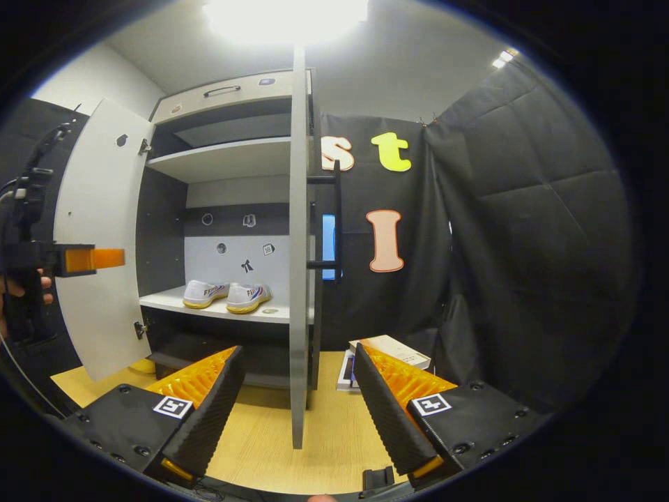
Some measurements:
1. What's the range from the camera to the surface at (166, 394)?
about 2.3 inches
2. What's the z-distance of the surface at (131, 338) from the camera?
about 13.5 inches
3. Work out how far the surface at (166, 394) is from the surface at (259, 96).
about 25.9 inches
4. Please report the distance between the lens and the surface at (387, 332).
about 38.1 inches
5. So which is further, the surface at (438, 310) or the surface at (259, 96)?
the surface at (438, 310)
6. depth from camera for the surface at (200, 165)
about 20.3 inches
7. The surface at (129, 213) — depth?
about 15.1 inches
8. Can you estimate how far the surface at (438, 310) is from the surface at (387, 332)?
about 10.9 inches
